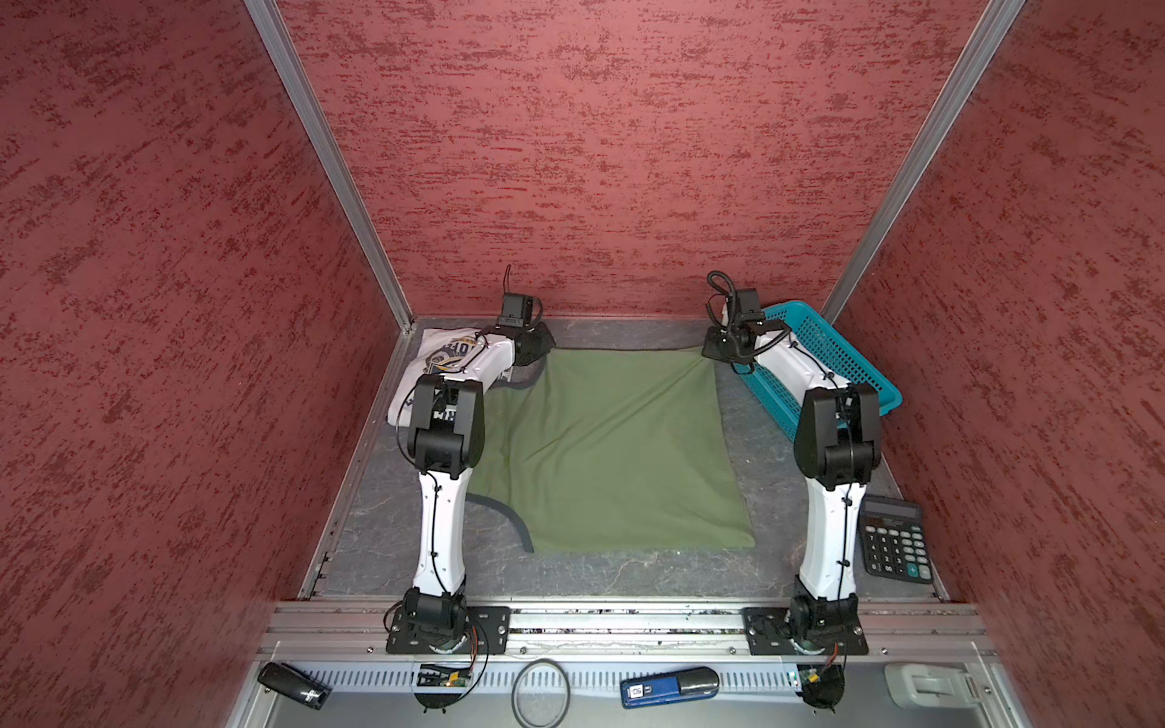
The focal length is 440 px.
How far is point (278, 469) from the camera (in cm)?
77.4
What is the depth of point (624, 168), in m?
0.929
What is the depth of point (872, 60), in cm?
78.7
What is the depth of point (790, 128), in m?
0.874
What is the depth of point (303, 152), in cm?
84.4
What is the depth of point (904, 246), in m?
0.977
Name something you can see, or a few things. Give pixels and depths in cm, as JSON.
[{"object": "black cable loop", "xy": [534, 662], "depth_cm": 71.5}, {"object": "grey white device", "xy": [907, 684], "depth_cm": 67.4}, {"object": "aluminium rail frame", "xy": [297, 631], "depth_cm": 76.9}, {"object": "blue black device", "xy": [679, 684], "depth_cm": 66.4}, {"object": "black box device", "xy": [292, 684], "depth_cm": 67.8}, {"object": "black calculator", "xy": [892, 535], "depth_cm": 85.0}]
